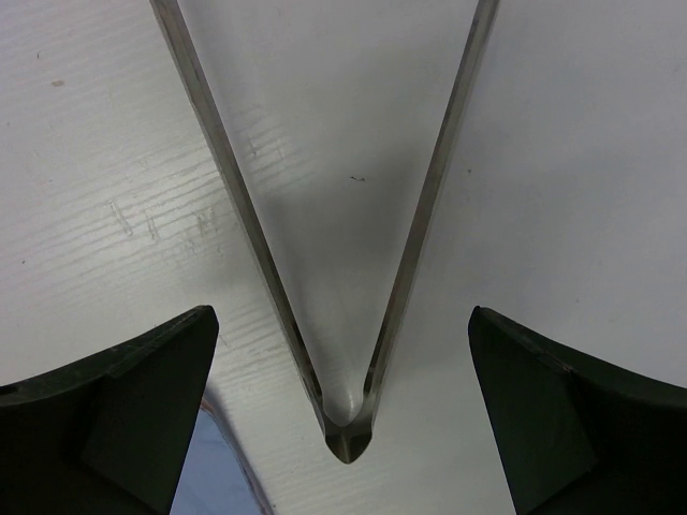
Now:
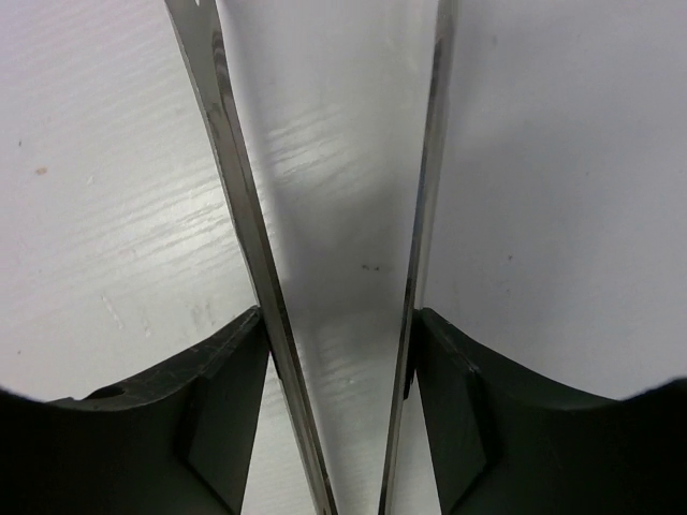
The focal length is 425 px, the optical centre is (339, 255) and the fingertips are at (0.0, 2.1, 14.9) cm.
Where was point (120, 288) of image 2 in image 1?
[130, 196]
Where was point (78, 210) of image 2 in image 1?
[93, 122]
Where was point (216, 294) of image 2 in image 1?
[220, 202]
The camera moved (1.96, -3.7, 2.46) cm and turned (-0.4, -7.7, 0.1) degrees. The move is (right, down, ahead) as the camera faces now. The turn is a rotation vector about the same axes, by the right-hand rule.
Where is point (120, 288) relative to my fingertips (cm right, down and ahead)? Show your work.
In image 1: (130, 196)
Lens distortion: small
Corrected for the turn = (130, 196) rotated by (0.4, 7.7, -0.1) degrees = (197, 197)
Disparity in y = 197 - 288 = -91 px
Pixels from centre = 197 - 255 = -58 px
Depth = (focal length * move down - pixels from centre * move ahead) / disparity = (425 * (-3.7) - (-58) * 2.46) / (-91) = (-1572.5 - (-142.68)) / (-91) = -1429.82 / (-91) = 15.7 cm
Right of the camera = (x - centre x) * depth / focal length = (120 - 339) * 15.7 / 425 = -8.1 cm
Down from the camera = (y - centre y) * depth / focal length = (288 - 255) * 15.7 / 425 = 1.2 cm
Offset = (right, down, depth) - fingertips = (-8.1, 1.2, 15.7) - (0.0, 2.1, 14.9) = (-8.1, -0.9, 0.8) cm
Would closing now pinch that exact spot? no
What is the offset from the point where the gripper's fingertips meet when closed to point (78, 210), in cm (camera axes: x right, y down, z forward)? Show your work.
In image 1: (93, 122)
Lens distortion: small
Corrected for the turn = (93, 122) rotated by (0.4, 7.7, -0.1) degrees = (164, 128)
Disparity in x = 164 - 78 = 86 px
Pixels from centre = 164 - 339 = -175 px
Depth = (focal length * move right - pixels from centre * move ahead) / disparity = (425 * 1.96 - (-175) * 2.46) / 86 = (833 - (-430.5)) / 86 = 1263.5 / 86 = 14.7 cm
Right of the camera = (x - centre x) * depth / focal length = (78 - 339) * 14.7 / 425 = -9.0 cm
Down from the camera = (y - centre y) * depth / focal length = (210 - 255) * 14.7 / 425 = -1.6 cm
Offset = (right, down, depth) - fingertips = (-9.0, -1.6, 14.7) - (0.0, 2.1, 14.9) = (-9.0, -3.7, -0.2) cm
Would closing now pinch that exact spot? no
